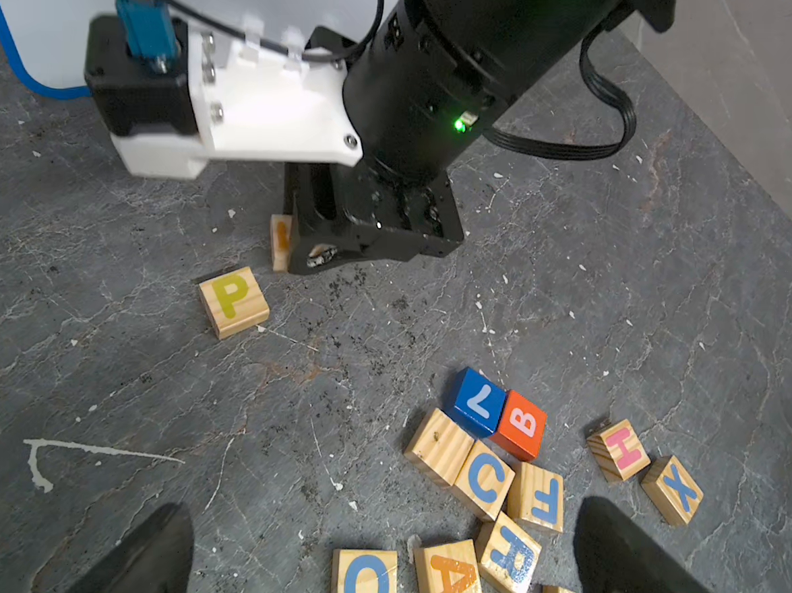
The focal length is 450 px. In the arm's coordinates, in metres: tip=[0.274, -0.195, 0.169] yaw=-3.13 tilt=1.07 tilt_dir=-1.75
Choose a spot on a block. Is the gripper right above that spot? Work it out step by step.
Block: at (448, 579)
Going straight down, the gripper lands at: (282, 562)
Error right in the image ~ 0.083 m
Error up in the image ~ -0.007 m
Image right, in the arm's axes = (cos(yaw), sin(yaw)) = (cos(-3.13), sin(-3.13)) = (-1.000, -0.012)
Image up, in the arm's axes = (-sin(yaw), cos(yaw)) = (0.012, -1.000)
Move = error right * image right + error up * image up = 0.083 * (-1.000, -0.012) + (-0.007) * (0.012, -1.000) = (-0.083, 0.006) m
New position = tip + move = (0.274, -0.195) + (-0.083, 0.006) = (0.191, -0.189) m
Length of the move = sqrt((-0.083)**2 + 0.006**2) = 0.083 m
Lined up (within 0.02 m)? 0.083 >= 0.02, so no
